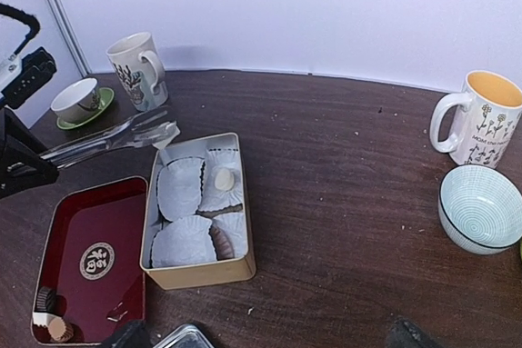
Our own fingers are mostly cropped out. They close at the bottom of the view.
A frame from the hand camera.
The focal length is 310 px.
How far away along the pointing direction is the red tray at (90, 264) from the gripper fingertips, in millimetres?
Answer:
around 209 millimetres
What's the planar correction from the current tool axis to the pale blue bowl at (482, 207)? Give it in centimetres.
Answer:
right by 26.3 centimetres and down by 7.2 centimetres
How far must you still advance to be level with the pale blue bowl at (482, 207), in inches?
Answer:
around 7.9 inches
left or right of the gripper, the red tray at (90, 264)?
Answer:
left
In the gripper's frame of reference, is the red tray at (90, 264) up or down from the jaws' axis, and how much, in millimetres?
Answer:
down by 161 millimetres
